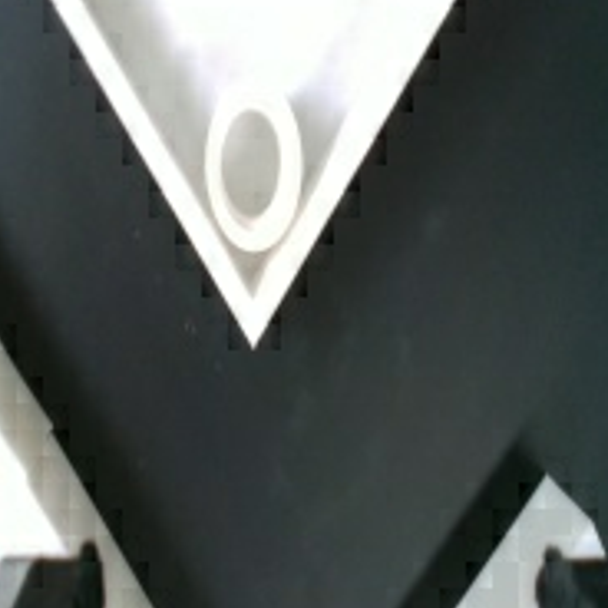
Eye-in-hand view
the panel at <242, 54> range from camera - 19.5 centimetres
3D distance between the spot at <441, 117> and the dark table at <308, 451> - 9.3 centimetres
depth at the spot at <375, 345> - 21.7 centimetres
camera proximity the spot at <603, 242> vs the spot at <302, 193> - The spot at <302, 193>
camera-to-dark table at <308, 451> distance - 21.7 centimetres
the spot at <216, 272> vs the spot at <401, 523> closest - The spot at <216, 272>
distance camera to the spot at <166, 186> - 16.8 centimetres
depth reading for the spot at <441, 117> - 21.3 centimetres
